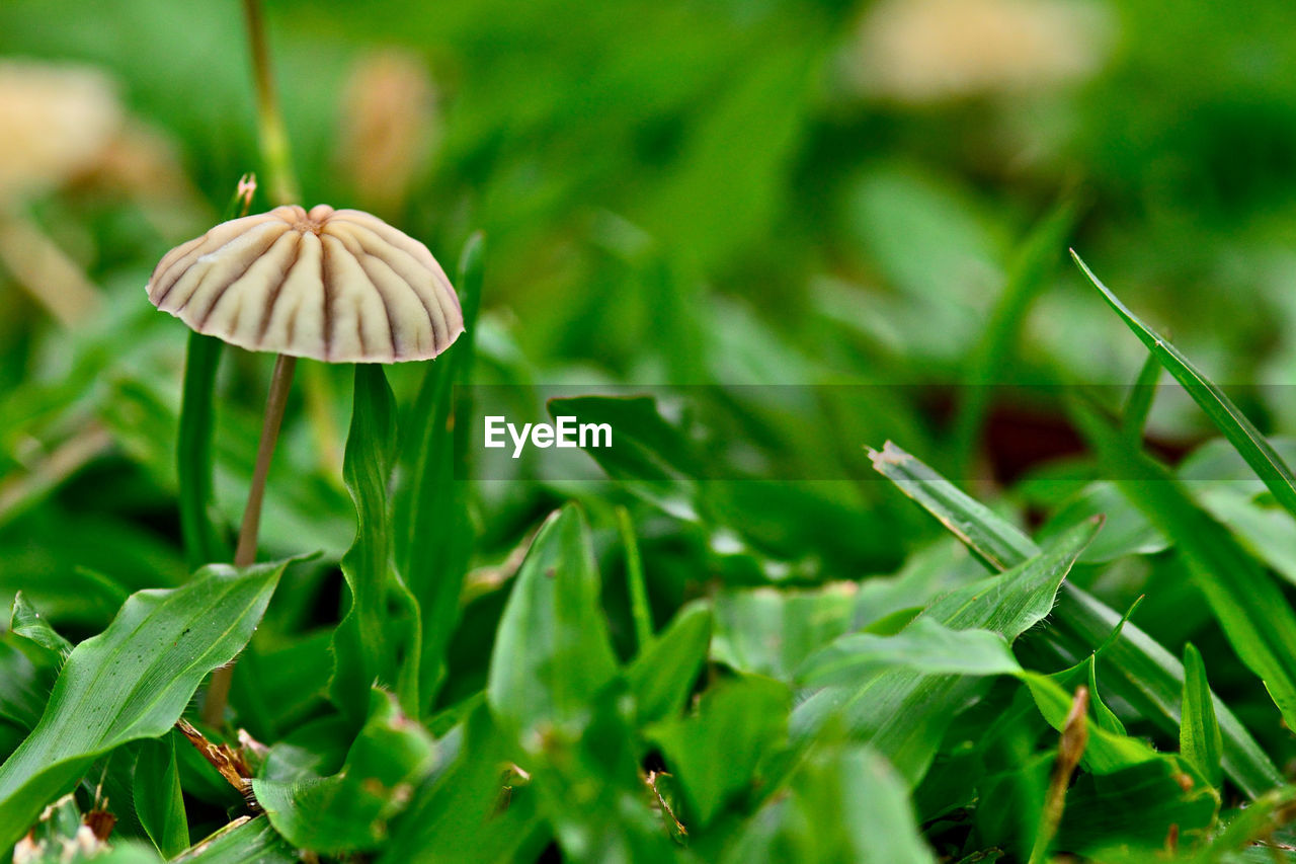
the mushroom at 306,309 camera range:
88 millimeters
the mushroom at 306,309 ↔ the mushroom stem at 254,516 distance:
21 millimeters
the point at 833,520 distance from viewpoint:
136 millimeters
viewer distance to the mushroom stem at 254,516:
103 millimeters
